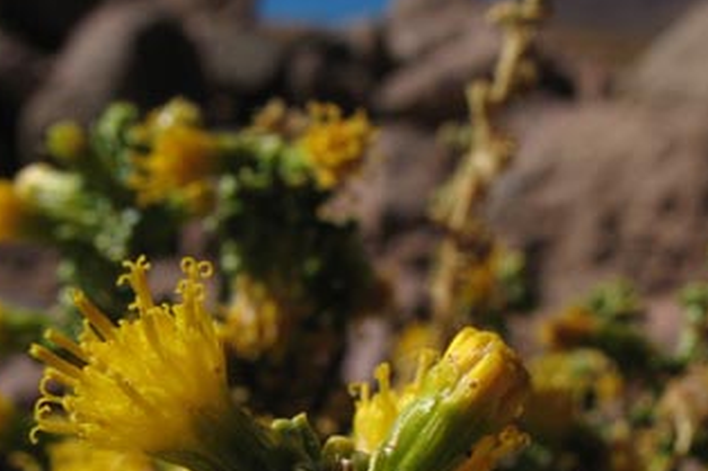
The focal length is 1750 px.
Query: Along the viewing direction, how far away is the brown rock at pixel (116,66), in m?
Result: 3.55
